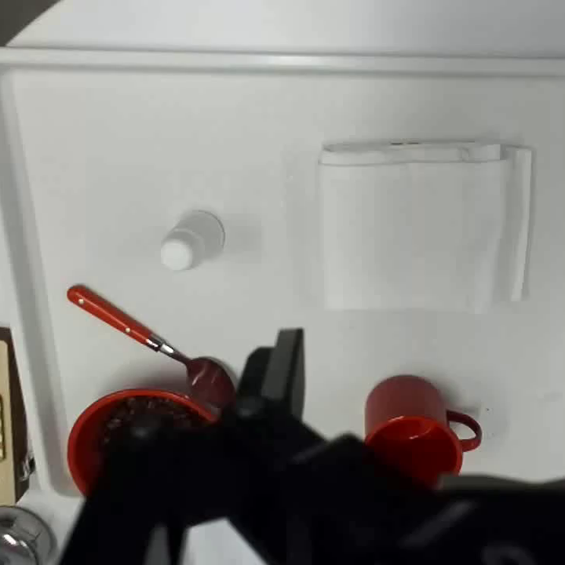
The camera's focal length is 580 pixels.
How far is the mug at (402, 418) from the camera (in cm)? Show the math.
Real size ~ 10.8 cm
Endpoints: (369, 393), (461, 462)
Size in pixels = sqrt((461 - 369)**2 + (462 - 393)**2) = 115 px
Distance = focal length * real size / size in pixels = 580 * 10.8 / 115 = 54.5 cm
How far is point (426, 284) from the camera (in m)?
0.52
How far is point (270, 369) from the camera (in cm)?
13.3
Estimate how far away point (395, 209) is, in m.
0.49
